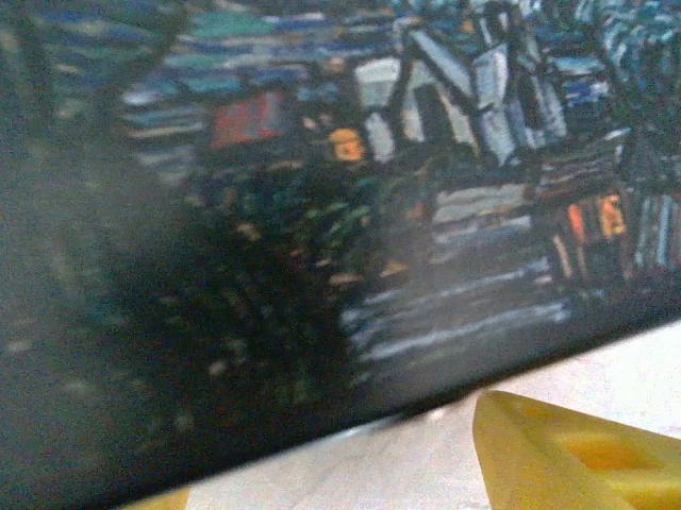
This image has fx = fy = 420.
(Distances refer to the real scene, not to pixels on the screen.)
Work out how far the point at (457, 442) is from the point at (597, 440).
66 mm
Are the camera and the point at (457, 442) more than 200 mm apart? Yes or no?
No
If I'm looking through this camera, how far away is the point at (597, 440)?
70 mm
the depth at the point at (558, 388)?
140 mm
